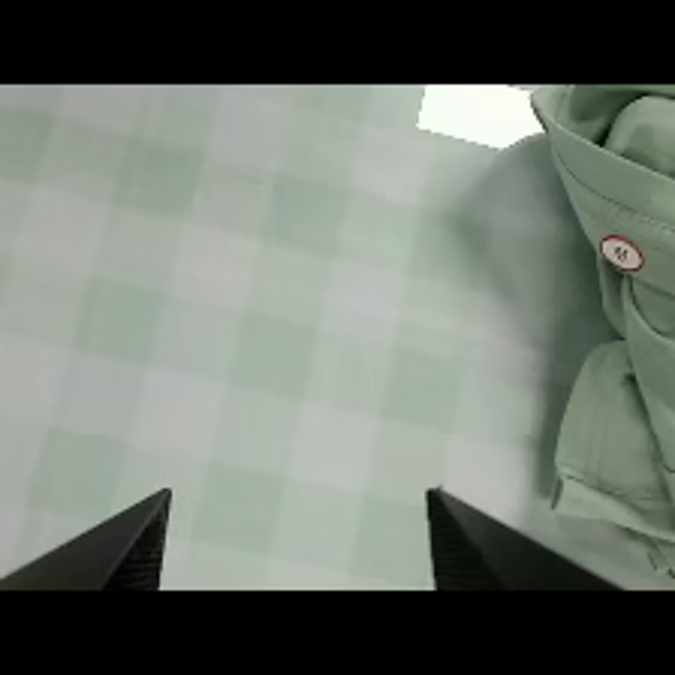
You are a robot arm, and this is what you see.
Q1. If I'm looking through this camera, how far away is pixel 206,239? Answer in cm.
A1. The camera is 35.7 cm from pixel 206,239.

Q2. What depth does the camera see pixel 233,408 at? Answer in cm.
A2. About 34.2 cm from the camera.

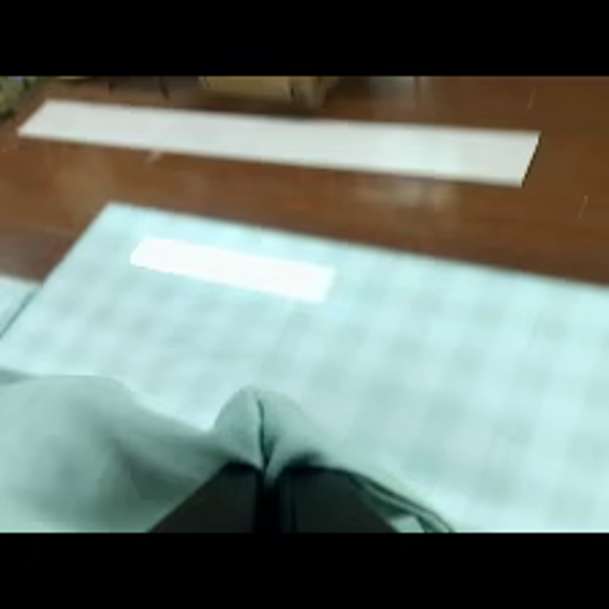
Q3. If I'm looking through this camera, how far away is pixel 134,390? Answer in cm.
A3. The camera is 89.2 cm from pixel 134,390.

Q4. What depth does the camera see pixel 85,365 at? Answer in cm.
A4. About 94.4 cm from the camera.

